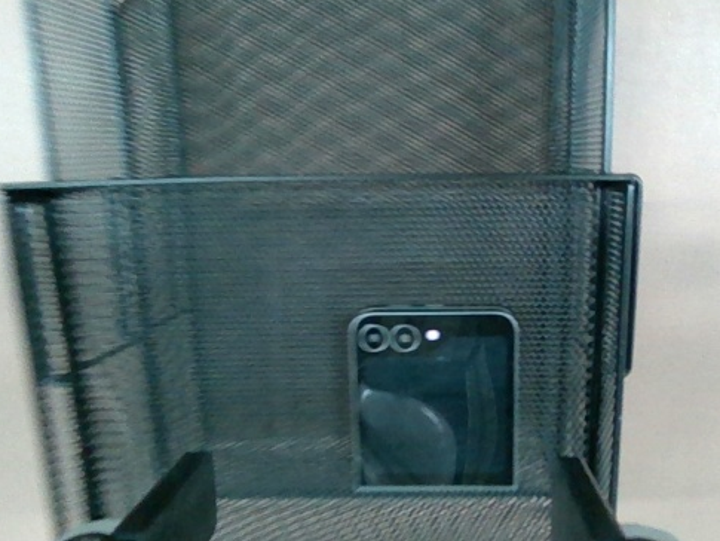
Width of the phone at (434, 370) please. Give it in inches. approx. 2.8 in
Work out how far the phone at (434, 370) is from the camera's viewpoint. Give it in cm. approx. 24.9 cm
